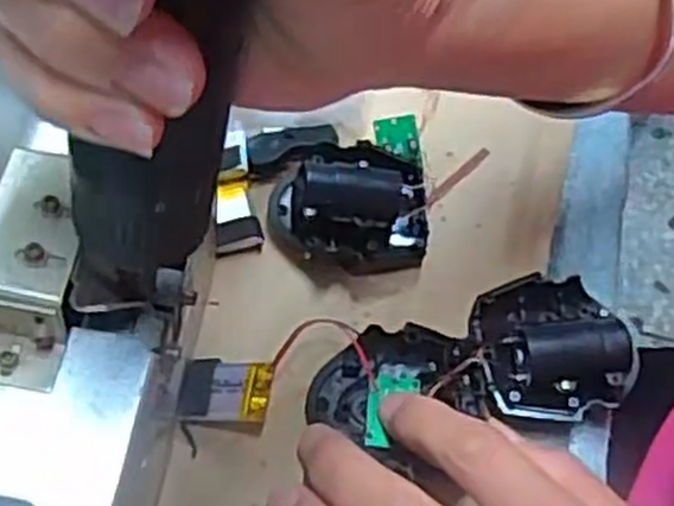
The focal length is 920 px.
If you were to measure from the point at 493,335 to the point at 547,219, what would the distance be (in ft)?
0.222

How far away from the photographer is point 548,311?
0.339 m

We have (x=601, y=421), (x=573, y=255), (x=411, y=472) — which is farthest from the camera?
(x=573, y=255)

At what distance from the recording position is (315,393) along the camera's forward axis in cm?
31.9

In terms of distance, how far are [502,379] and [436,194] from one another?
0.090 meters

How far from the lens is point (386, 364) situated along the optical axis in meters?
0.323

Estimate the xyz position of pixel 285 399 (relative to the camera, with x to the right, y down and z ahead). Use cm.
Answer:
(-1.8, 5.1, 32.1)

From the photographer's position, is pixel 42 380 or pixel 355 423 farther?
pixel 355 423

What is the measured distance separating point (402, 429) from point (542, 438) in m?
0.058

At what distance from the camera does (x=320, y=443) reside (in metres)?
0.295

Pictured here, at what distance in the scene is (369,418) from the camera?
317mm

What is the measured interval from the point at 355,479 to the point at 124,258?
9.9 cm

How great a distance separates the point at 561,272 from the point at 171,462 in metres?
0.169

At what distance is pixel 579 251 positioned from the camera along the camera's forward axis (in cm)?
37.0

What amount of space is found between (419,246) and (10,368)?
16.8 centimetres

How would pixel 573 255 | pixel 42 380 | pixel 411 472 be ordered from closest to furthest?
pixel 42 380, pixel 411 472, pixel 573 255

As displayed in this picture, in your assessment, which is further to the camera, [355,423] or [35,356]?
[355,423]

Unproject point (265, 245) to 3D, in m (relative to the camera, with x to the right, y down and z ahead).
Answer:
(-0.027, -0.003, 0.351)

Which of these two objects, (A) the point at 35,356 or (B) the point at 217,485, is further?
(B) the point at 217,485

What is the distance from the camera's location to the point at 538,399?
1.036 ft

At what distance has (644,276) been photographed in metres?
1.219

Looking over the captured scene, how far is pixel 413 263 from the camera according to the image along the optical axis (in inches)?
13.90

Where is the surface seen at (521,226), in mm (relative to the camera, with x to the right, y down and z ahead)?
(75, -11, 376)
